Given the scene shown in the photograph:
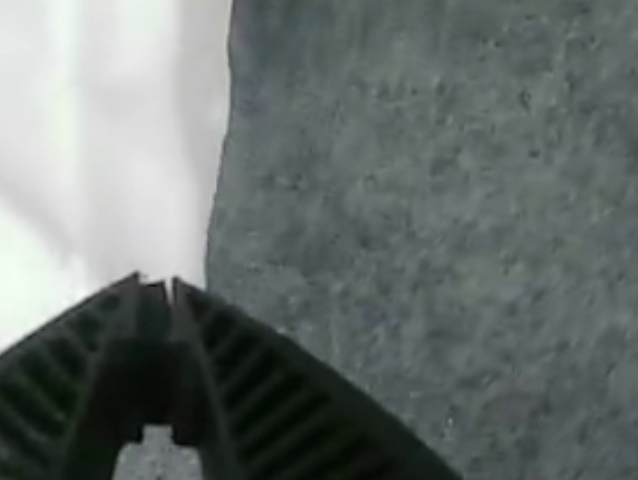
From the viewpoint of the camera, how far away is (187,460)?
0.207 meters

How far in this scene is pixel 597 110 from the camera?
0.205 m

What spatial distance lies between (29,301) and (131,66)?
0.047 metres

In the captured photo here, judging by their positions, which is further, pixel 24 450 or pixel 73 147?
pixel 73 147

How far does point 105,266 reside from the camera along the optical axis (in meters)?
0.189

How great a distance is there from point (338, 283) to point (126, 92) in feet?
0.179

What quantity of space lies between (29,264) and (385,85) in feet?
0.243

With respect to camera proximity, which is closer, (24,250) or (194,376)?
(194,376)

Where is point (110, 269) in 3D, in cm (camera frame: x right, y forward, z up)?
(-3.8, 18.9, -0.5)

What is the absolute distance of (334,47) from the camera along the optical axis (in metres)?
0.194

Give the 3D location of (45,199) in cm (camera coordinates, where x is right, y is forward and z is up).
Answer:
(-4.9, 18.7, 0.7)

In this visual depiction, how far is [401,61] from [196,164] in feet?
0.141

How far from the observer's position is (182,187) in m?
0.191

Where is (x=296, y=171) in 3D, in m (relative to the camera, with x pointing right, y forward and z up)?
(-0.004, 0.198, 0.013)

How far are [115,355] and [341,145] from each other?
0.093m

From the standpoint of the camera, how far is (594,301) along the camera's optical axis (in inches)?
8.40

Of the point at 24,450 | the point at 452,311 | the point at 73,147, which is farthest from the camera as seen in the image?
the point at 452,311

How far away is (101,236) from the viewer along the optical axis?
18.9 cm

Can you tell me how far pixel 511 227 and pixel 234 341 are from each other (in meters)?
0.102

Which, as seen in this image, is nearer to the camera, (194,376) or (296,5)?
(194,376)

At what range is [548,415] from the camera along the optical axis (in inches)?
8.53

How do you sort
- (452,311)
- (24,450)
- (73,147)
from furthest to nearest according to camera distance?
(452,311), (73,147), (24,450)

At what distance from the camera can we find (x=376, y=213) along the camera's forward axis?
0.665 ft
